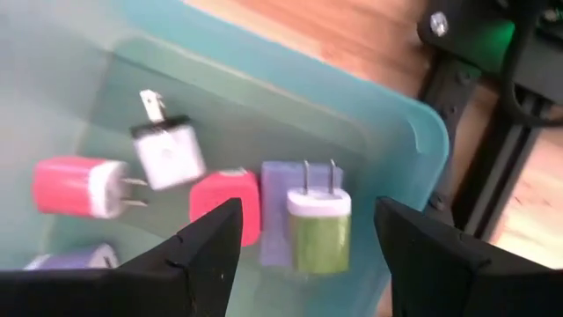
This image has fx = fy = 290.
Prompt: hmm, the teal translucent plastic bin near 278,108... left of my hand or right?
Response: left

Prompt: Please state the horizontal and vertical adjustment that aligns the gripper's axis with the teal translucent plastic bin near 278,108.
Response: left: 0.7 inches, up: 0.9 inches

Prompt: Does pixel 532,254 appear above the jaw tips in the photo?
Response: no

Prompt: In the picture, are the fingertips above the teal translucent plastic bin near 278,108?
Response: no

